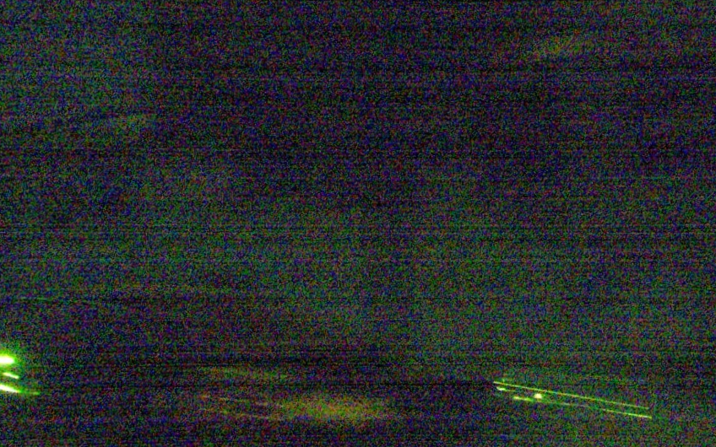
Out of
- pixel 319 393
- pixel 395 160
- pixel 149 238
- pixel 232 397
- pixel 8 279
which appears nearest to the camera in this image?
pixel 232 397

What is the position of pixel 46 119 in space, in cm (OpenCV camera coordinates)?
(-453, -146, 1281)

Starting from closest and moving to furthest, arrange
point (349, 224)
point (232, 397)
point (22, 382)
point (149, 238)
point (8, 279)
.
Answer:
point (232, 397), point (22, 382), point (349, 224), point (149, 238), point (8, 279)

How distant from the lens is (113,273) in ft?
43.8

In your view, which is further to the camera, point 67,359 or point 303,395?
point 67,359

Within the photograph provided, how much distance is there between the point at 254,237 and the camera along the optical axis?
1162cm

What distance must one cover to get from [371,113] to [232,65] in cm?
137

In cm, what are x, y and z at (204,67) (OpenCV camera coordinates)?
(-136, -135, 775)

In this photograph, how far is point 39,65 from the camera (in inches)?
511

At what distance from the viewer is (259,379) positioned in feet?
12.9

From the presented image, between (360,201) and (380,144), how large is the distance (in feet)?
1.97

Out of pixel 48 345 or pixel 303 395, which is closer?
pixel 303 395

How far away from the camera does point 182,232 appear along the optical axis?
12.4 m

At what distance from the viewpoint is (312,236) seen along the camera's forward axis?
36.0ft

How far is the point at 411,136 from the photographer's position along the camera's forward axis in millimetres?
8369

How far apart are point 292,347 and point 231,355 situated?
0.37m

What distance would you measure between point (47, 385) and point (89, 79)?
863cm

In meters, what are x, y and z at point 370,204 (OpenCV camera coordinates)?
(0.14, -0.19, 8.71)

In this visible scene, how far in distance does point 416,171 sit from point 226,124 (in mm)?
2008

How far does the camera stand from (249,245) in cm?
1169

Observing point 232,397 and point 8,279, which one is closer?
point 232,397

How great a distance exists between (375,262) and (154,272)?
4.02m

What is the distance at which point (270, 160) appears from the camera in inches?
327
